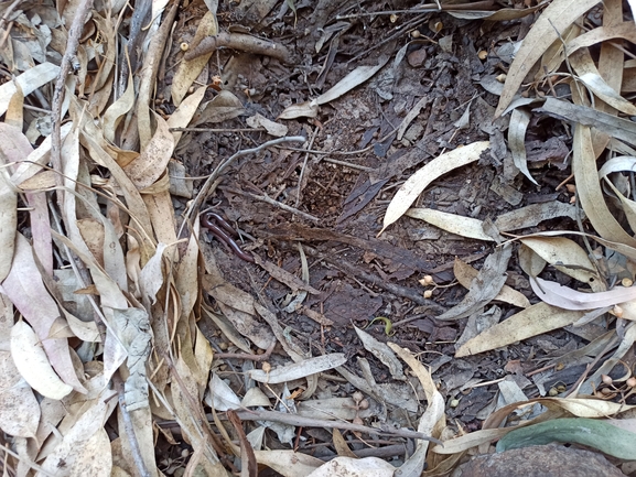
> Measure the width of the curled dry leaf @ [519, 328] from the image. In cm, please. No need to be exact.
2 cm
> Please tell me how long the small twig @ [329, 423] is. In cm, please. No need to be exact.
16 cm
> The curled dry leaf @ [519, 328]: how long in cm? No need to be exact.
10 cm
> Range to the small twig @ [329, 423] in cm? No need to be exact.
51 cm
